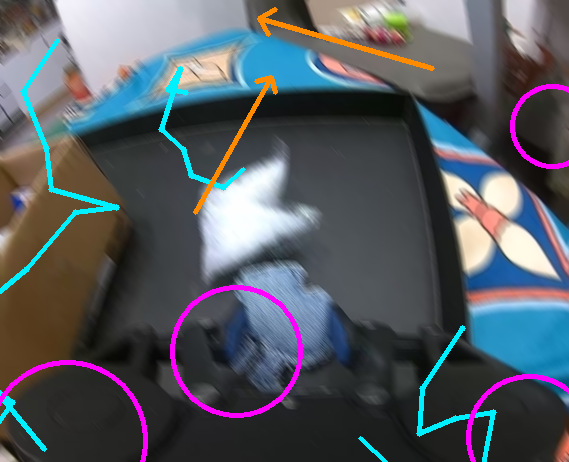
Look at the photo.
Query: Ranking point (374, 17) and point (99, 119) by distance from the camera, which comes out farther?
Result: point (374, 17)
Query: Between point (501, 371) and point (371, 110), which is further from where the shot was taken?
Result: point (371, 110)
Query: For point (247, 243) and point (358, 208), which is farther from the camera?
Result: point (358, 208)
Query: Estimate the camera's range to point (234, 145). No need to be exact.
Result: ~254 mm
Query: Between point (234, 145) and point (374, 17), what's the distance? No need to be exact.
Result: ~523 mm
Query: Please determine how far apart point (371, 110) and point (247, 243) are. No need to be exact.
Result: ~173 mm
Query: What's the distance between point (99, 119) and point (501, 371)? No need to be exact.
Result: ~515 mm
